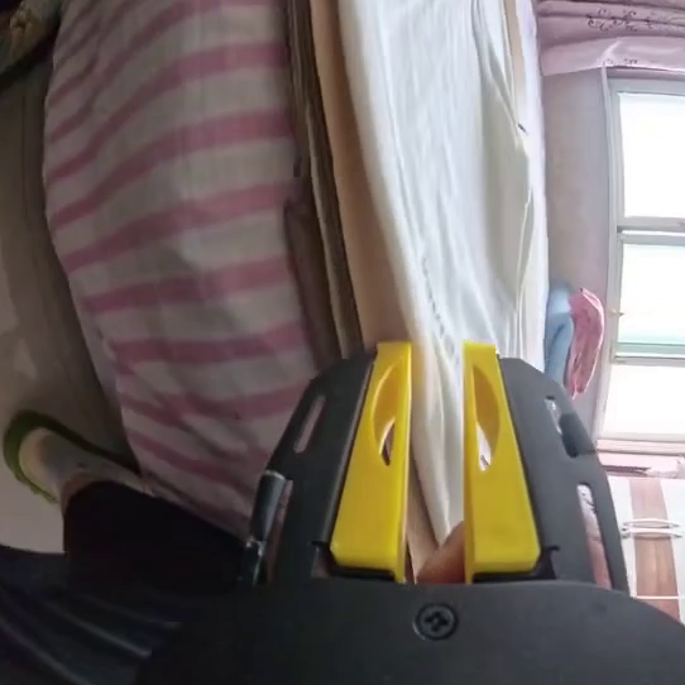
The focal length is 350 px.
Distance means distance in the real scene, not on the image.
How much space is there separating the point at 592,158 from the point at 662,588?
289.1 centimetres

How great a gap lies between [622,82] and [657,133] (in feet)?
1.53

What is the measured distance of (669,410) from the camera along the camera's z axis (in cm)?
227.6

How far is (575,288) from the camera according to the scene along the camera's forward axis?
85.25 inches

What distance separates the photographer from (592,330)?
1816mm

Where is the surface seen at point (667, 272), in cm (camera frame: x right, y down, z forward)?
(245.8, -59.3, 195.0)

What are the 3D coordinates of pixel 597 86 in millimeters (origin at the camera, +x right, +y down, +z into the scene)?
(1526, -1735, 1575)

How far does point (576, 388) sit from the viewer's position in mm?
1880

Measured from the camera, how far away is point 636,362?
2251mm

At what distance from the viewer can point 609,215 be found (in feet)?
6.20

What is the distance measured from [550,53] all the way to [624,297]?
190.3 cm

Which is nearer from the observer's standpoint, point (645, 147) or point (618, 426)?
point (645, 147)

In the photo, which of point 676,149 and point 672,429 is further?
point 672,429

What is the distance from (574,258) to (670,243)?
858 millimetres

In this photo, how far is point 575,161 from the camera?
1.86 m

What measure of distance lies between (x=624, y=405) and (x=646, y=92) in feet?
8.75

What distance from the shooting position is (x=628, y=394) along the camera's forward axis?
2.43 metres

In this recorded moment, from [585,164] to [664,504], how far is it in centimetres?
263.0

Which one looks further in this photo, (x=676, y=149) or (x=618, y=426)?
(x=618, y=426)

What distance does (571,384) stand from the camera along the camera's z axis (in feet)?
6.13

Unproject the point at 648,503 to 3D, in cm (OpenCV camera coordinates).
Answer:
(224.8, 124.8, 184.2)
